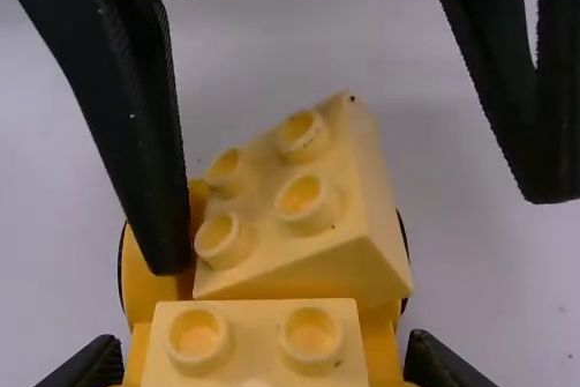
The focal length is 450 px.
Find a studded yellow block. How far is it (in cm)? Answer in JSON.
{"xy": [301, 222], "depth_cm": 6.9}
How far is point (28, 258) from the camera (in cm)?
13.0
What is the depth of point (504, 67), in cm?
9.0
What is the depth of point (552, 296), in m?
0.11
